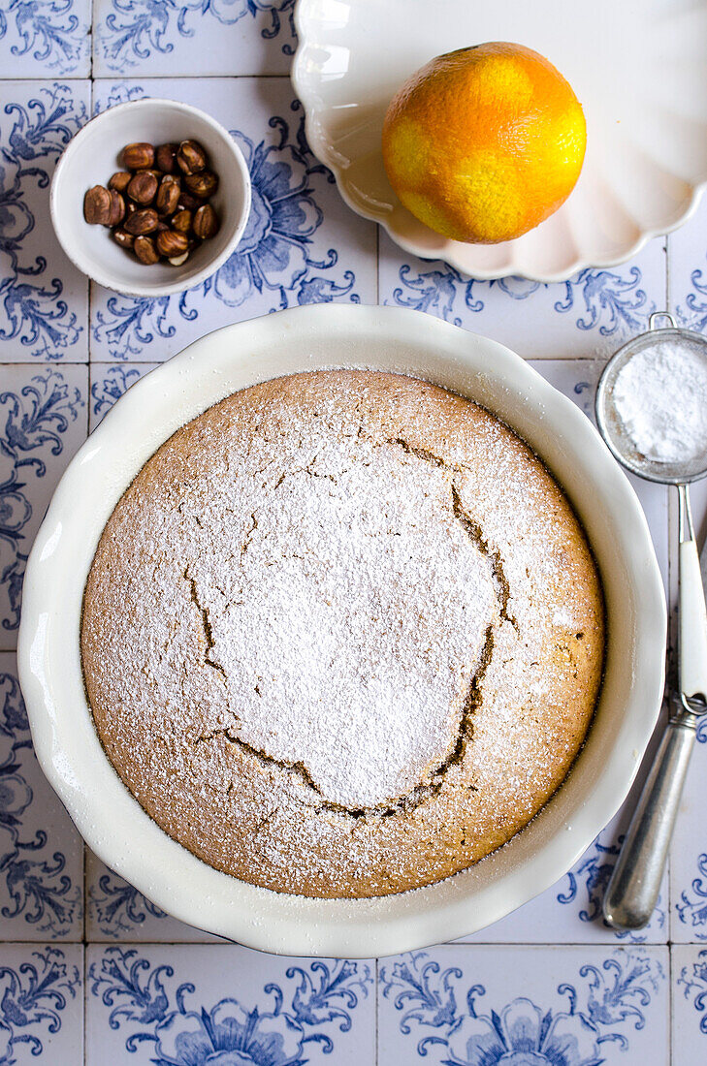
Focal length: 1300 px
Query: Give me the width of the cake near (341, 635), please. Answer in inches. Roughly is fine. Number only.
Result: 8
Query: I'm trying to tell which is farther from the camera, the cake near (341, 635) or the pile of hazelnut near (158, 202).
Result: pile of hazelnut
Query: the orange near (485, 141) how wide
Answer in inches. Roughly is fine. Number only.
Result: 3
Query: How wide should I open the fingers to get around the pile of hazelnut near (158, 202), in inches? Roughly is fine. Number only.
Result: 2
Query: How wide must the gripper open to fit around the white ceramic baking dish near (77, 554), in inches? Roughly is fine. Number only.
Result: 10
